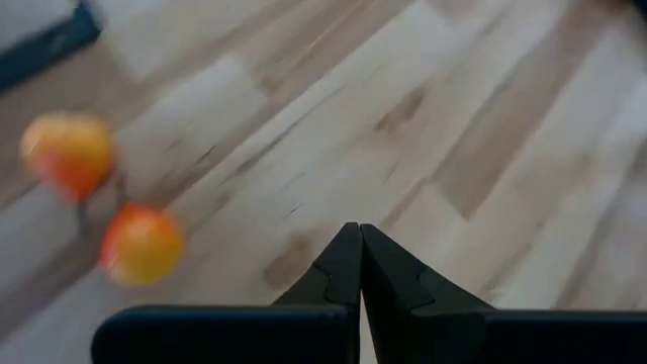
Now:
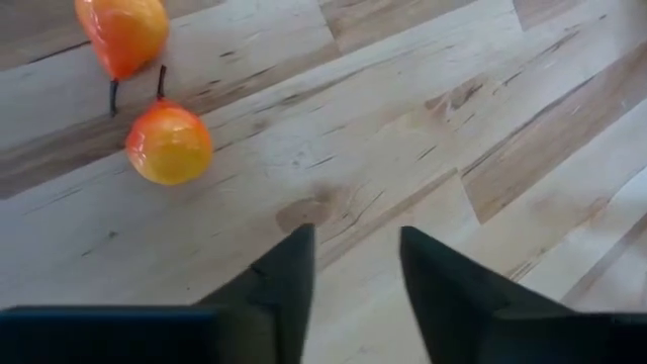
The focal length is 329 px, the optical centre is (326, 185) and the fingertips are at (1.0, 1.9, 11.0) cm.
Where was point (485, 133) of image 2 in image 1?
[445, 134]
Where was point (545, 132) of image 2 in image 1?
[504, 112]
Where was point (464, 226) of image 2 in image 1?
[451, 229]
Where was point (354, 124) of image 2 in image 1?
[312, 168]
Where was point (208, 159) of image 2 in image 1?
[182, 246]
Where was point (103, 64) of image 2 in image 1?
[64, 193]
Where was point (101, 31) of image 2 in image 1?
[53, 167]
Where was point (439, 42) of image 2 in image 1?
[370, 67]
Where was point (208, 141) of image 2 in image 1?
[177, 231]
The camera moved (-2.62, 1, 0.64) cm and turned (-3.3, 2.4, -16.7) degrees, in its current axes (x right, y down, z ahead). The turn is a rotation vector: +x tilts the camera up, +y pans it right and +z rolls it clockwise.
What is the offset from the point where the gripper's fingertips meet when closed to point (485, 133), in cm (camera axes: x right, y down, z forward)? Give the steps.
In image 1: (445, 134)
Lens distortion: small
Corrected for the turn = (445, 134) rotated by (3.3, -2.4, 16.7) degrees = (443, 150)
Shift in x = 443 − 485 = -42 px
Pixels from centre = 443 − 326 = 117 px
Depth = (focal length × move right − pixels from centre × move ahead) ÷ shift = (329 × (-2.62) − 117 × 0.64) ÷ (-42) = (-861.98 − 74.88) ÷ (-42) = -936.86 ÷ (-42) = 22.3 cm
Right of the camera = (x − centre x) × depth ÷ focal length = (485 − 326) × 22.3 ÷ 329 = 10.8 cm
Down from the camera = (y − centre y) × depth ÷ focal length = (133 − 185) × 22.3 ÷ 329 = -3.5 cm
Offset = (right, down, depth) − fingertips = (10.8, -3.5, 22.3) − (1.0, 1.9, 11.0) = (9.8, -5.4, 11.3) cm
Would the fingertips close on that exact spot? no
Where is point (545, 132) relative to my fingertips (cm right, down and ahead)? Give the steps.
In image 1: (504, 112)
Lens distortion: small
Corrected for the turn = (504, 112) rotated by (3.3, -2.4, 16.7) degrees = (504, 146)
Shift in x = 504 − 545 = -41 px
Pixels from centre = 504 − 326 = 178 px
Depth = (focal length × move right − pixels from centre × move ahead) ÷ shift = (329 × (-2.62) − 178 × 0.64) ÷ (-41) = (-861.98 − 113.92) ÷ (-41) = -975.9 ÷ (-41) = 23.8 cm
Right of the camera ≈ 16.1 cm
Down from the camera ≈ -3.9 cm
Offset = (right, down, depth) − fingertips = (16.1, -3.9, 23.8) − (1.0, 1.9, 11.0) = (15.1, -5.8, 12.8) cm
Would the fingertips close on that exact spot? no
